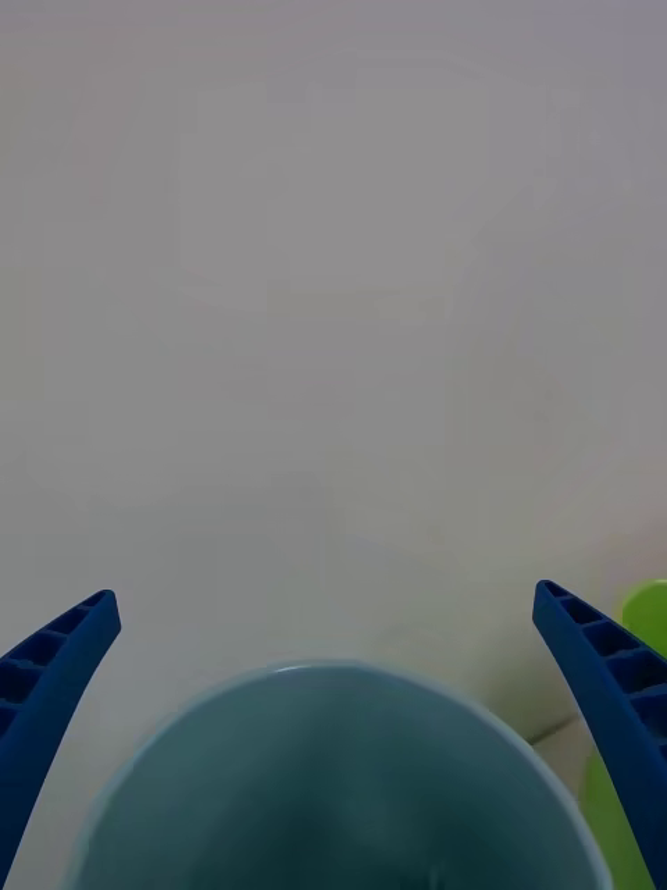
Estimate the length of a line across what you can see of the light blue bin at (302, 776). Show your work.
Physical size ≈ 15.6 cm
Edges: (120, 776), (553, 776)
Size in the image = 553 - 120 = 433 px
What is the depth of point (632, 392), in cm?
35.1
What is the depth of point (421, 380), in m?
0.277
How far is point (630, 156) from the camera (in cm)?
28.9
